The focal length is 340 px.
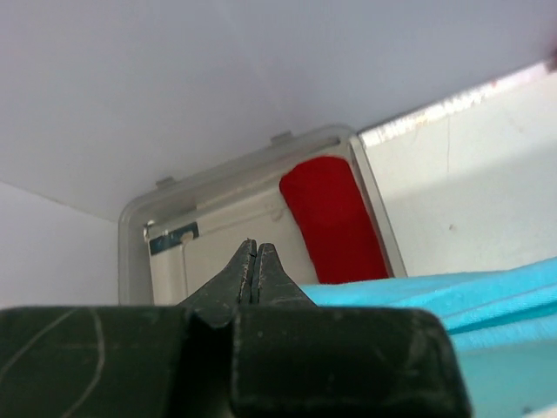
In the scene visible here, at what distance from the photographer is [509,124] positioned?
496 mm

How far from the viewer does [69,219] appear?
0.552 m

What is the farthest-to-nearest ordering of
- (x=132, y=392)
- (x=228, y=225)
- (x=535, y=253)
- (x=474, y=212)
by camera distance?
(x=228, y=225) > (x=474, y=212) > (x=535, y=253) > (x=132, y=392)

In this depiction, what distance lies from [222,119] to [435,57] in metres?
0.297

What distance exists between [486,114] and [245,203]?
406 millimetres

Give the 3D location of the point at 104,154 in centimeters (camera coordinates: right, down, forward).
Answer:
(-23.2, -8.0, 46.9)

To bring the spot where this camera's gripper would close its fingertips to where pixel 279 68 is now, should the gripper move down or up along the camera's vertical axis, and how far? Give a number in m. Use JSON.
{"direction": "up", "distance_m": 0.189}

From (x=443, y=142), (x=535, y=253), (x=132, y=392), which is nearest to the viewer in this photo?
(x=132, y=392)

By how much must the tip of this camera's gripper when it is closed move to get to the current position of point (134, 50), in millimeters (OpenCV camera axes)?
(-133, -180, 192)

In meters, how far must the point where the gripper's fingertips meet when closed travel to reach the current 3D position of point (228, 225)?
0.466

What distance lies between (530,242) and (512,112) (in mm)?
196

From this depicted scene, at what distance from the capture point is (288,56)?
1.295ft

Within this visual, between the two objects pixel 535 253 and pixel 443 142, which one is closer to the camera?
pixel 535 253

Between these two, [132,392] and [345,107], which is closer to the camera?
[132,392]

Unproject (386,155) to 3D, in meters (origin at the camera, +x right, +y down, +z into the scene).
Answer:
(0.185, -0.091, 0.549)

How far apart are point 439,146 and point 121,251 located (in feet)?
1.799

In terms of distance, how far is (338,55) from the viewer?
16.18 inches

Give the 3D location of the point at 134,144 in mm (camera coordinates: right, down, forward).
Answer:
(-188, -93, 465)

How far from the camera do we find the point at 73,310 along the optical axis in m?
0.034

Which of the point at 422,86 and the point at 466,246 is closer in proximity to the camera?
the point at 466,246

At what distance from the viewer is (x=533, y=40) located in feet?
1.536

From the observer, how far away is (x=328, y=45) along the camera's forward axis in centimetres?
39.5

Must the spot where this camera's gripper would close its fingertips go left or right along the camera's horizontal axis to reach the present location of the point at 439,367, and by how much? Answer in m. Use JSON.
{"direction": "right", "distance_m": 0.020}

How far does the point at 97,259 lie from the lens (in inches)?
22.79

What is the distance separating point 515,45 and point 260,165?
39.6 cm

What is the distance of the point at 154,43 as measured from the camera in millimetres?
341

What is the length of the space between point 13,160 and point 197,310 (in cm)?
49.0
